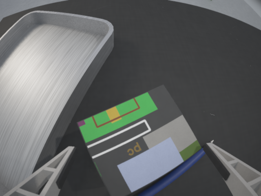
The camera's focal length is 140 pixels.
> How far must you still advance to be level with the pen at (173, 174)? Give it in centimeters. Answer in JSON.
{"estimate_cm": 3.0}
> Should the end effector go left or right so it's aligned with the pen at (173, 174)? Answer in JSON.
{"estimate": "right"}
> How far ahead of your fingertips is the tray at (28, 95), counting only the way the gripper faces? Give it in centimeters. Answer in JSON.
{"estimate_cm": 8.4}
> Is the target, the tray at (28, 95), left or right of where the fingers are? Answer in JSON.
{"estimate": "left"}
